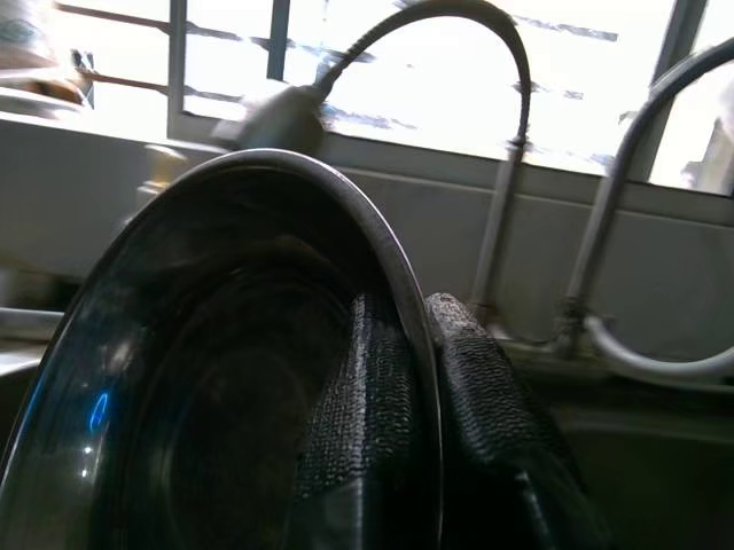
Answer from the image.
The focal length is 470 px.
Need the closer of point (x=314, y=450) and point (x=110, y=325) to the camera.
point (x=314, y=450)

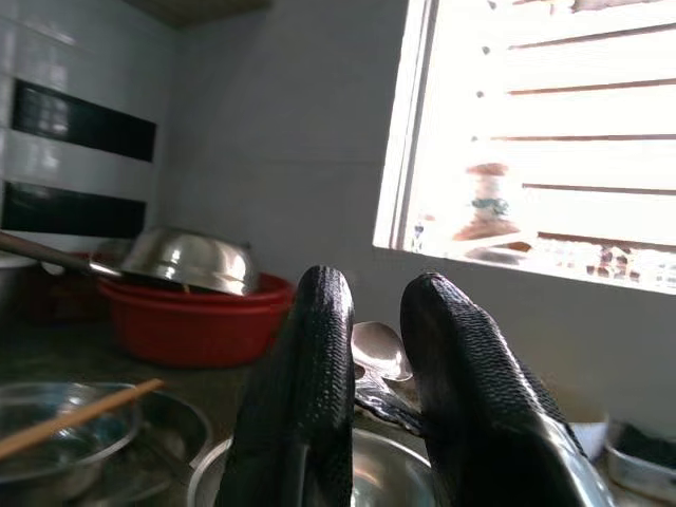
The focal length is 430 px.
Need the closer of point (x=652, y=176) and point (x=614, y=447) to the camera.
point (x=614, y=447)

